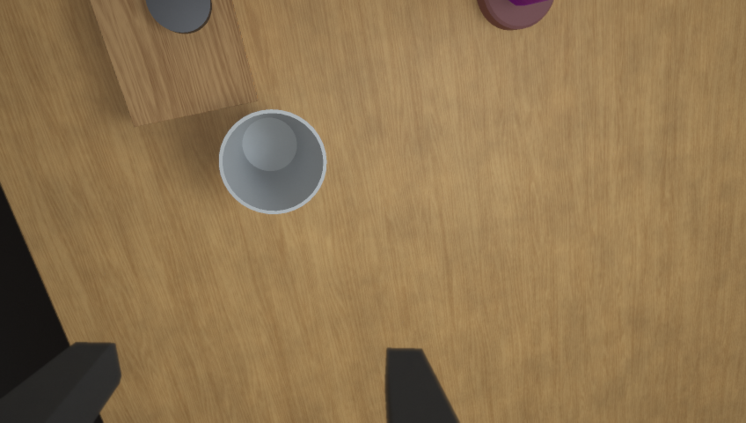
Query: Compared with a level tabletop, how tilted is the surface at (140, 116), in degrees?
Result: 0 deg
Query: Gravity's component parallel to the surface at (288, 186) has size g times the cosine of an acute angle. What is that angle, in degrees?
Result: 7 deg
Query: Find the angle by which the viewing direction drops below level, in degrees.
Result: 69 deg
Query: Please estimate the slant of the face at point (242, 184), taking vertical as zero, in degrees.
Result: 7 deg
